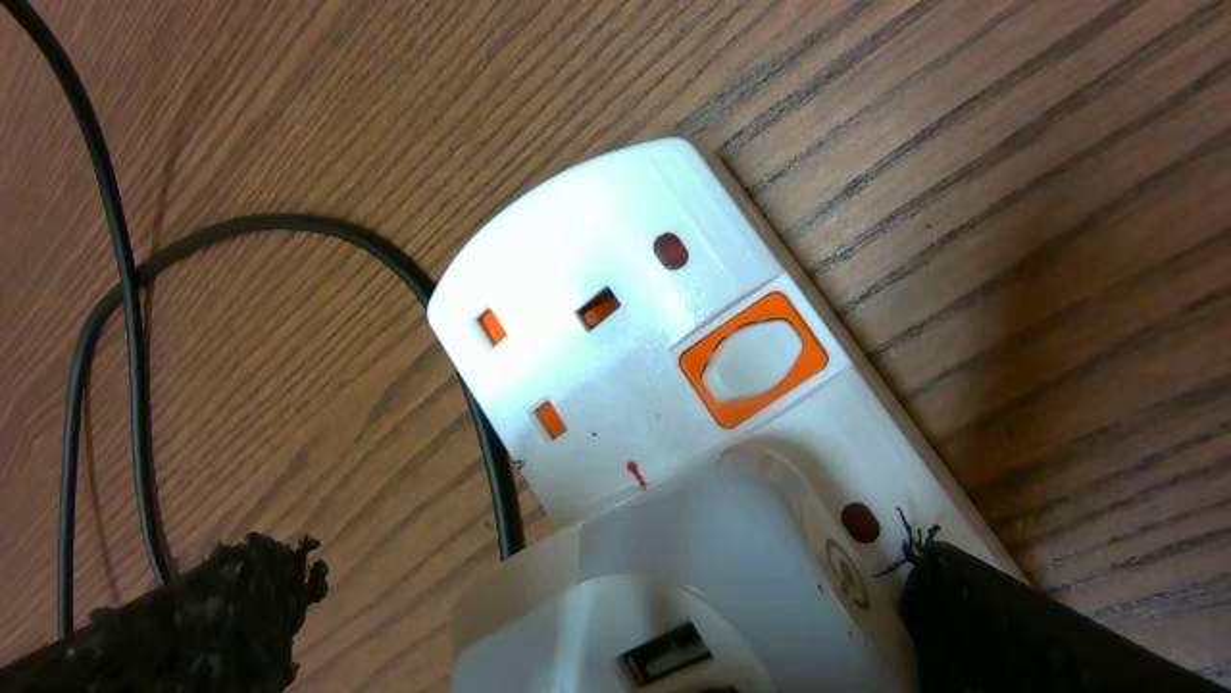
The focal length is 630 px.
Grasp planning: width of the orange switch?
Somewhere near 0.015 meters.

Could you check which is nearer to the camera, the orange switch or the white adapter?
Looks like the white adapter.

What's the real length of the orange switch, longest dimension?
It's about 0.021 meters long.

